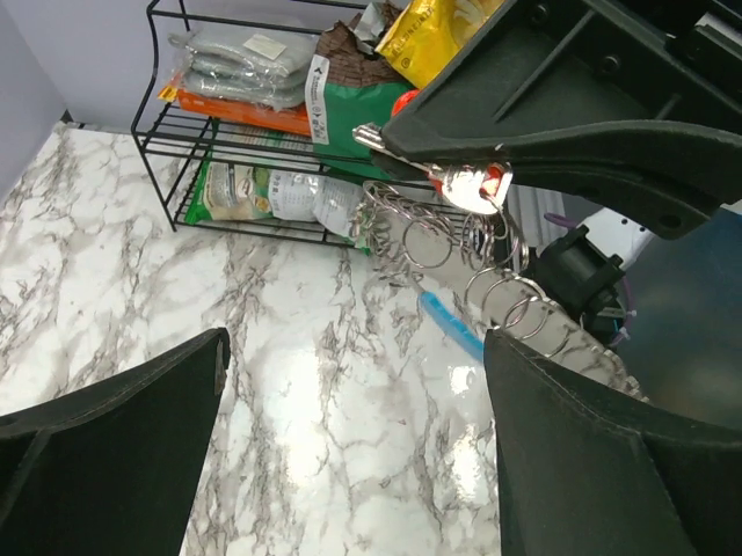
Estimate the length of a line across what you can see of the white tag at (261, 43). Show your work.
Physical size ≈ 4.0 cm
Endpoints: (250, 38), (280, 53)
Size in the image = √((280 − 250)² + (53 − 38)²) = 34 px
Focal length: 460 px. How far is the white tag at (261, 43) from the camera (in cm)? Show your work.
Depth = focal length × physical size / size in the image = 460 × 4.0 / 34 = 54.1 cm
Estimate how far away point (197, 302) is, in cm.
58.9
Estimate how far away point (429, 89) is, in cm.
14.6
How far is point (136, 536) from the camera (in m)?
0.093
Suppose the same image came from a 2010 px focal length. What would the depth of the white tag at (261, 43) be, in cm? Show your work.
Depth = focal length × physical size / size in the image = 2010 × 4.0 / 34 = 236.5 cm
